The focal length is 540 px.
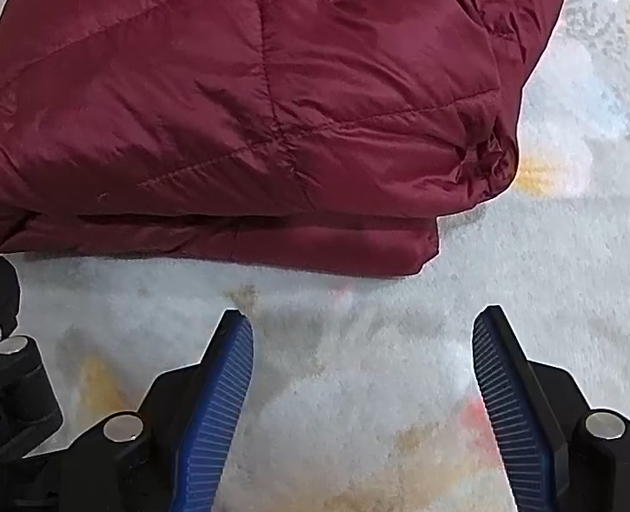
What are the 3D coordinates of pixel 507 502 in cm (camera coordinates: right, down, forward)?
(7.0, 9.7, 17.9)

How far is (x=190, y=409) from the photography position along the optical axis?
0.299 ft

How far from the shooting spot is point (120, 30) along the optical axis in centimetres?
16.7

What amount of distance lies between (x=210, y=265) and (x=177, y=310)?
0.084 ft

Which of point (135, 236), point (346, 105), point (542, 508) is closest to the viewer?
point (542, 508)

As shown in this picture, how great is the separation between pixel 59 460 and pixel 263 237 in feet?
0.489

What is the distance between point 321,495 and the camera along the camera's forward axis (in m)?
0.190

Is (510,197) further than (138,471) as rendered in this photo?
Yes

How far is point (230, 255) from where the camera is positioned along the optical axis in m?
0.226

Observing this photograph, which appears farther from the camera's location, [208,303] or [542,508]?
[208,303]

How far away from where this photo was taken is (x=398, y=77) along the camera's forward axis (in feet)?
0.544

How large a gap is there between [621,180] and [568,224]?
0.042m

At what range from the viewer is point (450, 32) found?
0.548 ft

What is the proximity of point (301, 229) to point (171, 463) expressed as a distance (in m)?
0.141

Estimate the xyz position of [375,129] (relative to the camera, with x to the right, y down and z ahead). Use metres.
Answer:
(0.020, -0.042, 0.173)

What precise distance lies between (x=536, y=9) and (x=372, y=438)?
19.8 cm

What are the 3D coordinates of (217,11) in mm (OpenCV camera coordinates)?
(-34, -80, 162)

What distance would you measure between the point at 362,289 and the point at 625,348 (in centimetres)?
11.7

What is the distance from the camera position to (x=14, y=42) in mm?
181

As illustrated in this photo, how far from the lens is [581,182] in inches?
9.18

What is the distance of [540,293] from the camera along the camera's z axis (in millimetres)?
214

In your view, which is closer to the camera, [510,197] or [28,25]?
[28,25]

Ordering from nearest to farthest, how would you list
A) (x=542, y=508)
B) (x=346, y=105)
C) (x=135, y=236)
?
(x=542, y=508) → (x=346, y=105) → (x=135, y=236)
